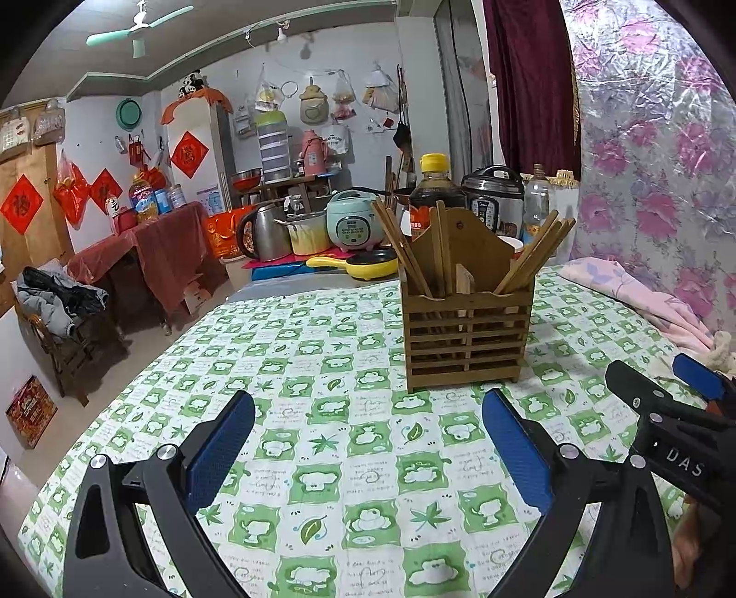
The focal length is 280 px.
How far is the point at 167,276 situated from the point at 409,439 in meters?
1.803

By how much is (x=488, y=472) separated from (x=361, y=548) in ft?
0.413

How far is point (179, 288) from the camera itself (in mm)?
1570

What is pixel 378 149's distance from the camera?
214.2cm

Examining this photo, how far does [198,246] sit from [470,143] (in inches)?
86.98

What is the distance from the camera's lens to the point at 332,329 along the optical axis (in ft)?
1.565

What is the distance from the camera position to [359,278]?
2.420 feet

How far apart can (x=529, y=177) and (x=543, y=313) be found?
0.731 metres

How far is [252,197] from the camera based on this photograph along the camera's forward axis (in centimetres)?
202.6

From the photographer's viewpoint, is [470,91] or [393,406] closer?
[393,406]

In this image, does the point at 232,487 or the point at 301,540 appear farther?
the point at 232,487

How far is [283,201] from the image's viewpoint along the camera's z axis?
197.2 cm

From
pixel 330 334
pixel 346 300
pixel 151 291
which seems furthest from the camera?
pixel 151 291

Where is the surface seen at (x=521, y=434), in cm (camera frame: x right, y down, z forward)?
(5.0, 4.0, 7.8)

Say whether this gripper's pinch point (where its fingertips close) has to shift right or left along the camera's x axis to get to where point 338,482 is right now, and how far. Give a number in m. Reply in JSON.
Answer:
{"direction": "left", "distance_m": 0.027}

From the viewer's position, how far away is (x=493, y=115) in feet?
3.378

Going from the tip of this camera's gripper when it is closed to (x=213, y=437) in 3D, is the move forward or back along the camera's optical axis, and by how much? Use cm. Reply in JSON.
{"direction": "back", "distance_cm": 5.6}

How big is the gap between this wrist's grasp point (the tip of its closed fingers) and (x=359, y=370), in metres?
0.244

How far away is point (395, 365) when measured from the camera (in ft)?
1.227

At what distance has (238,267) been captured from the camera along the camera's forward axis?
1.885 metres

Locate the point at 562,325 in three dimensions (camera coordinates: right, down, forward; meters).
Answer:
(0.327, 0.021, 0.399)

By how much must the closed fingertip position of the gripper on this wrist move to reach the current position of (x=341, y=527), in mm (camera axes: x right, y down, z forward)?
(-22, 132, 43)

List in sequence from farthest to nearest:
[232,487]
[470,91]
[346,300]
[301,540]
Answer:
1. [470,91]
2. [346,300]
3. [232,487]
4. [301,540]

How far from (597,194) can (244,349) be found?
2.883 ft

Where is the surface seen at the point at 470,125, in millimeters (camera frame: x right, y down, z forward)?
(803, -1491, 1779)

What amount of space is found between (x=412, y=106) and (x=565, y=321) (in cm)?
216.3

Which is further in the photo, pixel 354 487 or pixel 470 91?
pixel 470 91
